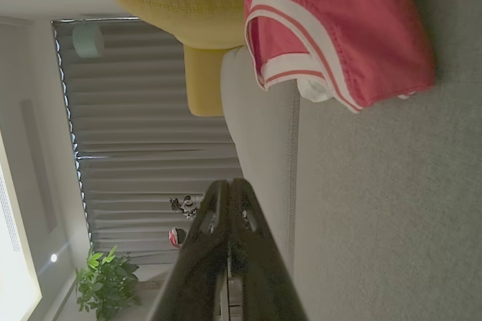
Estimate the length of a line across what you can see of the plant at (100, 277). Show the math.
Physical span ≈ 63.6 cm
Edges: (86, 260), (124, 307)
Apparent span = √((124 - 86)² + (307 - 260)²) = 60 px
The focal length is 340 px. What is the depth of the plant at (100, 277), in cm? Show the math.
Distance = focal length · physical span / apparent span = 340 · 63.6 / 60 = 360.4 cm
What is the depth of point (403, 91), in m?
0.169
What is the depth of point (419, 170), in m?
0.183
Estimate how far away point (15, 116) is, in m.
3.365
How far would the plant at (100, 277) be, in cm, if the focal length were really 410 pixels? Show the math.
Distance = focal length · physical span / apparent span = 410 · 63.6 / 60 = 434.6 cm
